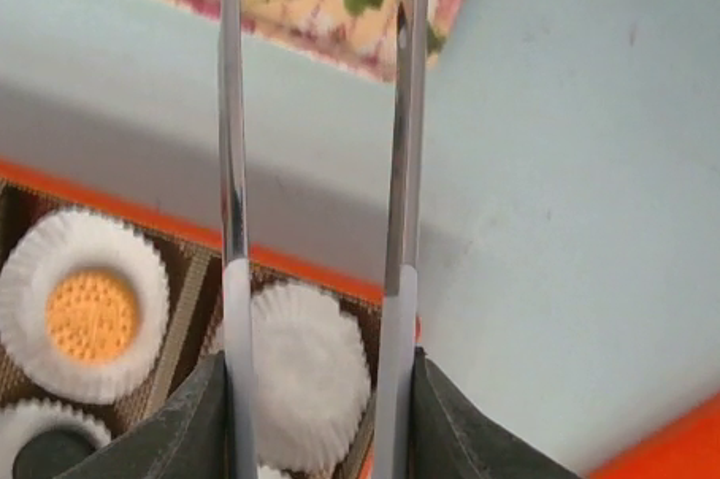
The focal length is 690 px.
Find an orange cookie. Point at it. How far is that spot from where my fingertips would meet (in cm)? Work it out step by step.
Where the fingertips would meet: pixel (322, 369), depth ≈ 14.9 cm
Orange cookie: pixel (92, 314), depth ≈ 35.3 cm
Forward = object depth - fingertip depth = 35.3 - 14.9 = 20.4 cm
Right of the fingertips ≈ -12.1 cm
Down from the fingertips ≈ -0.5 cm
Total distance = √(forward² + right² + down²) = √(20.4² + (-12.1)² + (-0.5)²) = 23.7 cm
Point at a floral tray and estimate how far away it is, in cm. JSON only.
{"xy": [321, 10], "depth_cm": 34.9}
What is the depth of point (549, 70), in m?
0.353
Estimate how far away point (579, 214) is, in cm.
36.0
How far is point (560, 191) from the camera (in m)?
0.359
